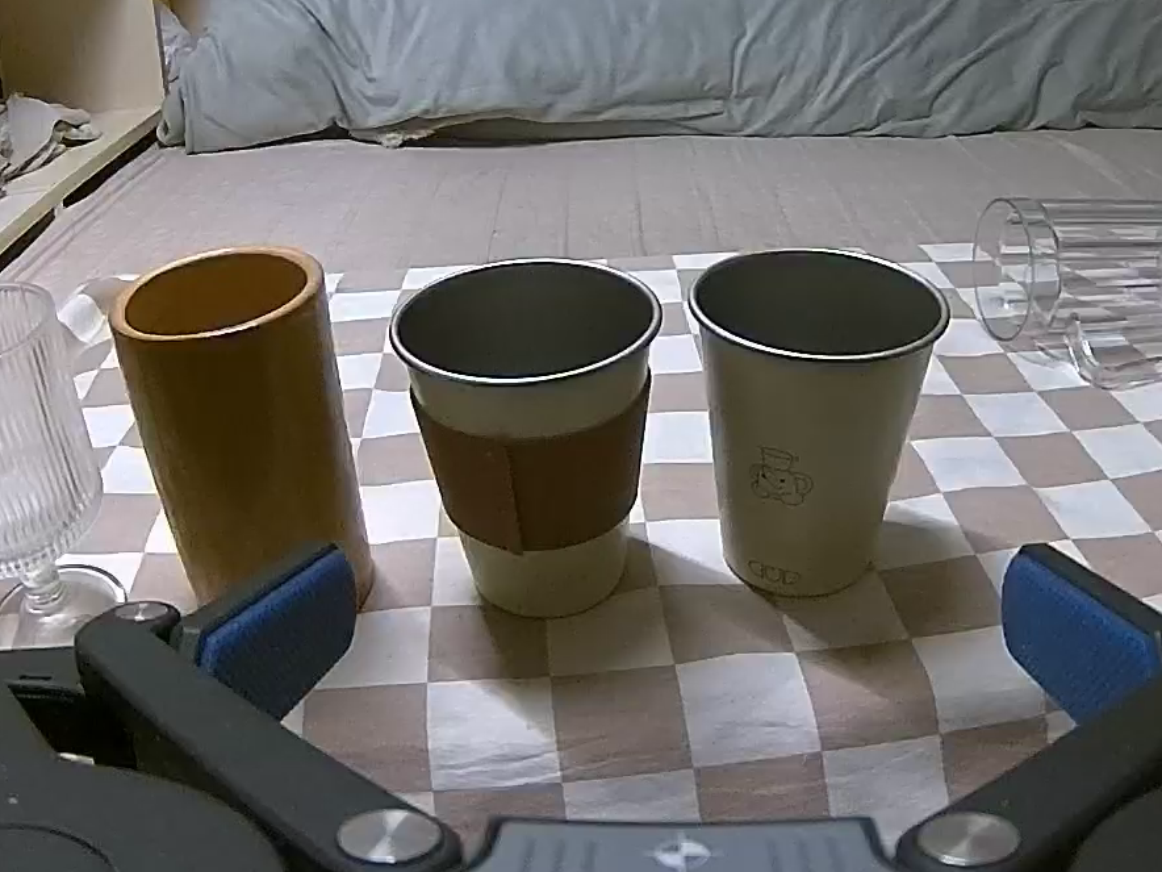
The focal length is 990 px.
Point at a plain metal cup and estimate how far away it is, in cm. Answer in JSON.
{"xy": [814, 416], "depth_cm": 29.5}
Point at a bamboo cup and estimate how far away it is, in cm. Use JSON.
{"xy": [242, 416], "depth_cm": 27.1}
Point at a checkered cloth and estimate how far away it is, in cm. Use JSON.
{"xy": [1142, 482], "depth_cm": 39.4}
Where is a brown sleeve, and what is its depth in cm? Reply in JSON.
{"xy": [559, 489], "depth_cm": 29.5}
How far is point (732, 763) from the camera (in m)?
0.277
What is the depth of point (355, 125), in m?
1.079
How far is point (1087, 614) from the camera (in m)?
0.113
